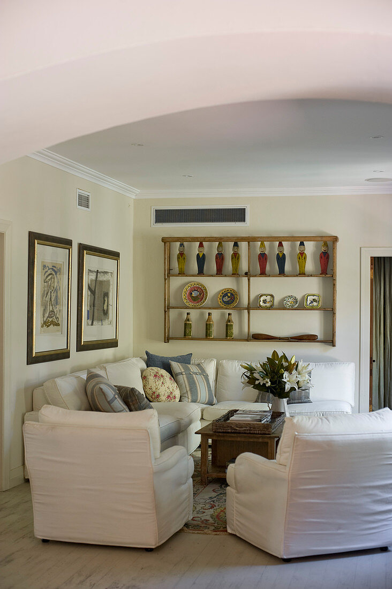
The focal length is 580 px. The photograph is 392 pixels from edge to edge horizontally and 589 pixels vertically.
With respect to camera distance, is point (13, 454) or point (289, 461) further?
point (13, 454)

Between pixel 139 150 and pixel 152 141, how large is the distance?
1.06 ft

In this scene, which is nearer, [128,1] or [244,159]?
[128,1]

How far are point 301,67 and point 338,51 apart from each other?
152 mm

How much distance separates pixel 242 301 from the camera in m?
6.77

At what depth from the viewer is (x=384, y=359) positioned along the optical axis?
7.44 meters

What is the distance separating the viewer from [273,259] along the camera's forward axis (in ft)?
22.0

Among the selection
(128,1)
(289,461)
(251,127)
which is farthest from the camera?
(251,127)

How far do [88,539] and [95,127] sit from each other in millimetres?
2276

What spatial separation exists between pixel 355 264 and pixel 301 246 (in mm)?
665

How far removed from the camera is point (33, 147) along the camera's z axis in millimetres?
2256

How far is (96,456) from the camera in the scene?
3145 mm

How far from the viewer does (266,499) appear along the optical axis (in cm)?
310

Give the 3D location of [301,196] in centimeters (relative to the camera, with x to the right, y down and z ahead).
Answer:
(121, -113, 668)

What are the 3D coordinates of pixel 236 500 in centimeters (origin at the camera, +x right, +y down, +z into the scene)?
(24, 121, 341)

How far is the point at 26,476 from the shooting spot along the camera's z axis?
466cm

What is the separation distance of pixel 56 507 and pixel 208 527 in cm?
96

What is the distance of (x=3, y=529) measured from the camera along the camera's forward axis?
363 cm

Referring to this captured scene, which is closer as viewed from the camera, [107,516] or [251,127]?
[107,516]

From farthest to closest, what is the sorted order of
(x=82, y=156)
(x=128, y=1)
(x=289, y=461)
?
(x=82, y=156), (x=289, y=461), (x=128, y=1)

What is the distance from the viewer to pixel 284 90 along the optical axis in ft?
6.77

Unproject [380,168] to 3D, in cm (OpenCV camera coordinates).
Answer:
(181, -124, 567)

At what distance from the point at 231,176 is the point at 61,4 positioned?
15.0 feet
